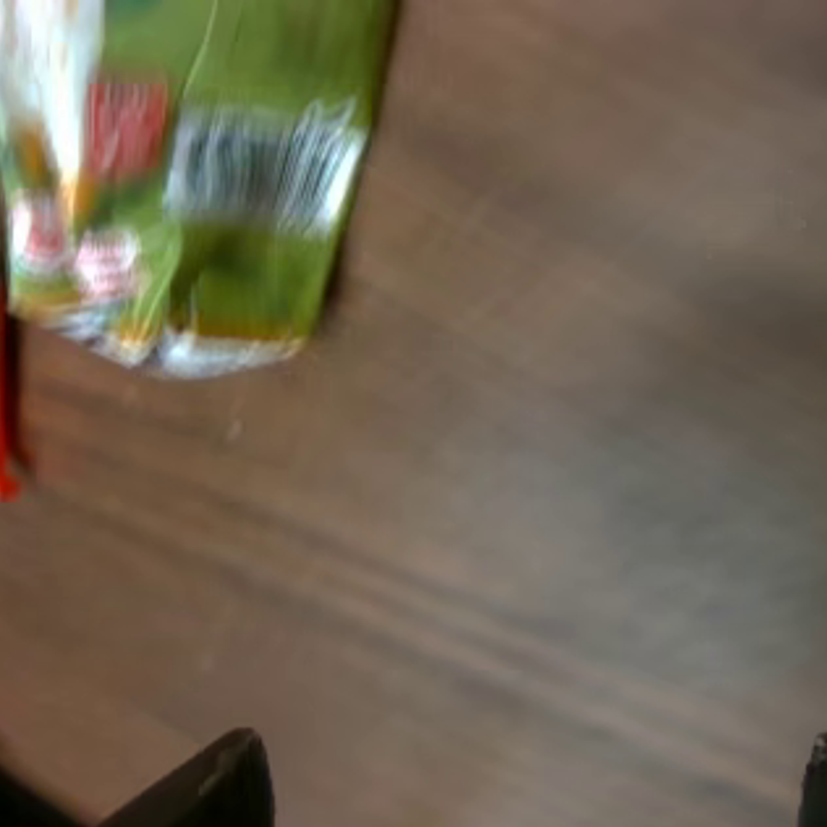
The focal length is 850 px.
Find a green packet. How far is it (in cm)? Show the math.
Pixel: (181, 108)
Opposite edges: (3, 188), (351, 188)
Size in pixels = 351 − 3 = 348 px
Real size ≈ 5.9 cm
Depth = focal length × real size ÷ size in pixels = 850 × 5.9 ÷ 348 = 14.4 cm
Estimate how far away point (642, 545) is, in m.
0.177
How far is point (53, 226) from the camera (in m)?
0.138
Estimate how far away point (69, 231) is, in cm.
13.8
